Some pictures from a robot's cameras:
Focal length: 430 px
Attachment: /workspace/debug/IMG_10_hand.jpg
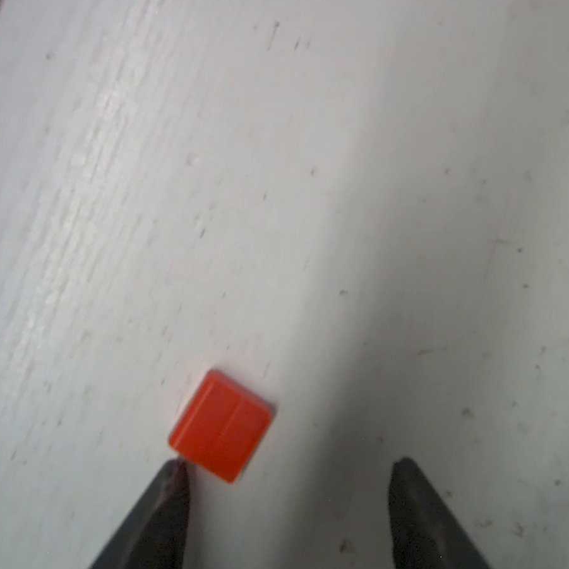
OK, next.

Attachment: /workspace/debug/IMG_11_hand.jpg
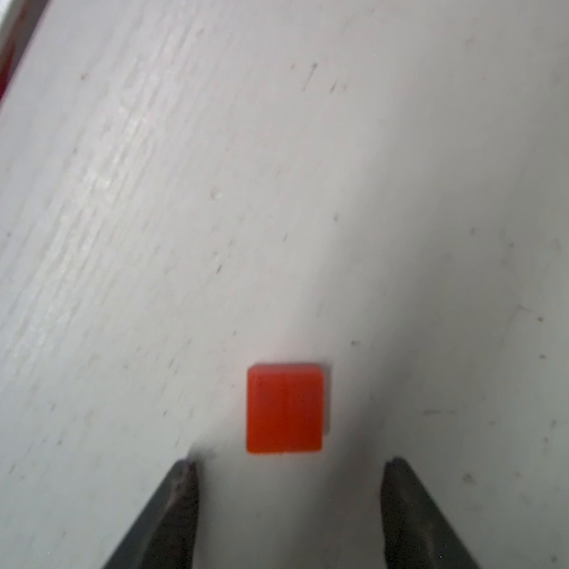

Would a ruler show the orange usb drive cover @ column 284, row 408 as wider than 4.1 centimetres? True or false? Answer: False
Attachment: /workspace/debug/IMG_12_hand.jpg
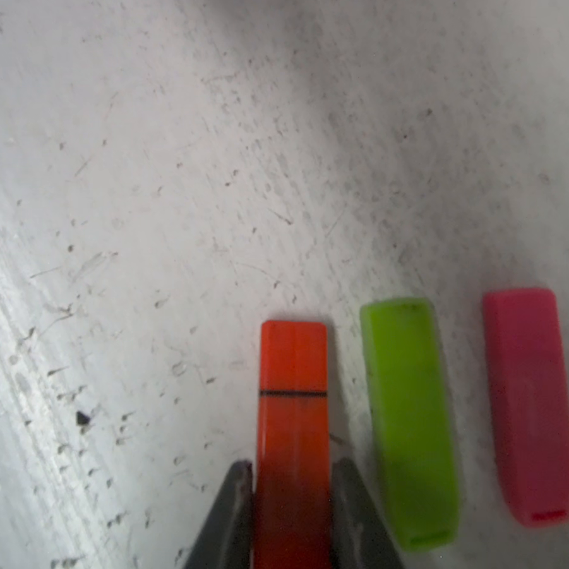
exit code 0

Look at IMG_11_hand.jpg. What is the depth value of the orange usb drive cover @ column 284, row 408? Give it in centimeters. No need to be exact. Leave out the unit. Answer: 10
